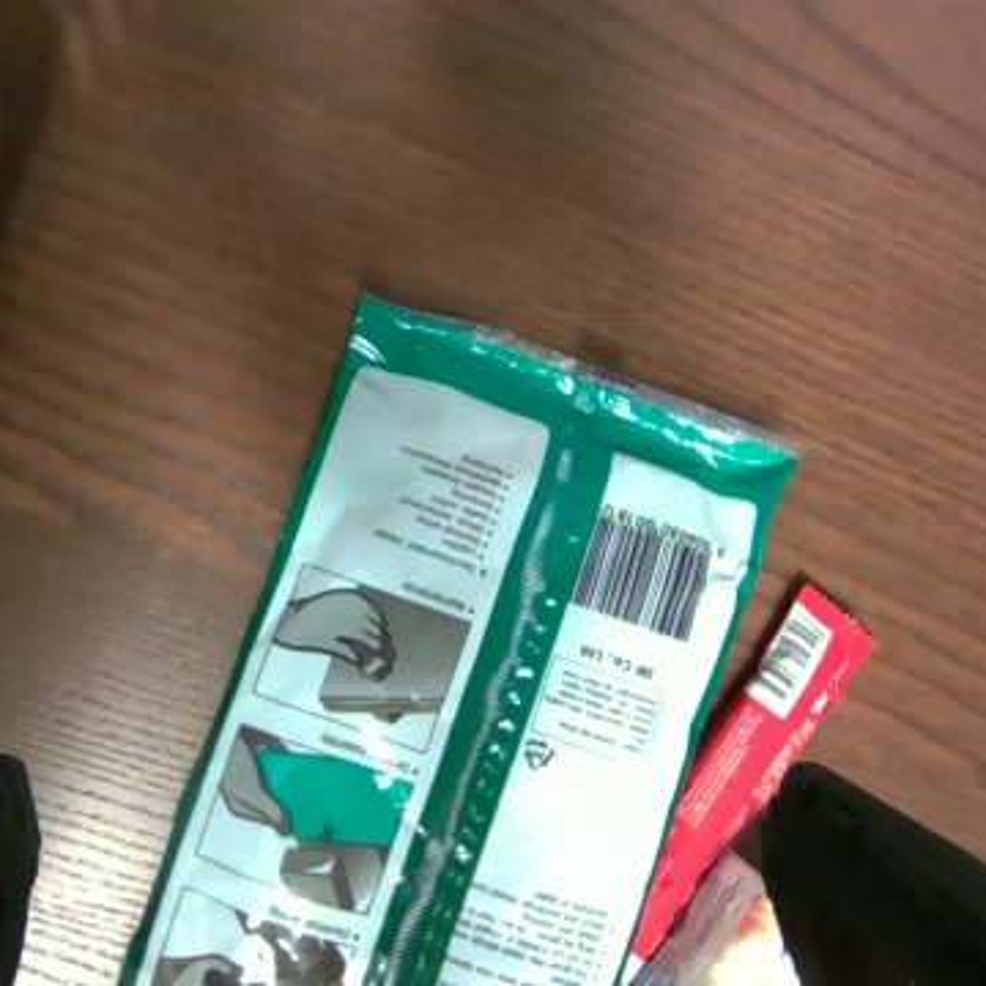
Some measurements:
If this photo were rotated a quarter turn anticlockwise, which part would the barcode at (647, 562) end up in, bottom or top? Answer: Top.
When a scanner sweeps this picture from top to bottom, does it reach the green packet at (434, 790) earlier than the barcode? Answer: No.
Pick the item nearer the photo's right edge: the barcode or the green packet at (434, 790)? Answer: The barcode.
